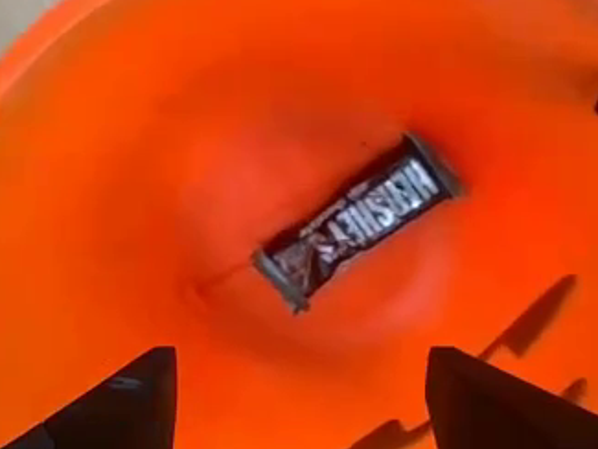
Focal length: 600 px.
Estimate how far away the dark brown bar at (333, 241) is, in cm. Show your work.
Actual size ≈ 8.0 cm
Edge pixels: (274, 287), (438, 160)
Apparent size = √((438 − 274)² + (287 − 160)²) = 207 px
Depth = focal length × actual size ÷ apparent size = 600 × 8.0 ÷ 207 = 23.2 cm
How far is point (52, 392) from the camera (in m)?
0.164
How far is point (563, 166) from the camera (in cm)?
15.7
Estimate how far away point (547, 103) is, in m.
0.138
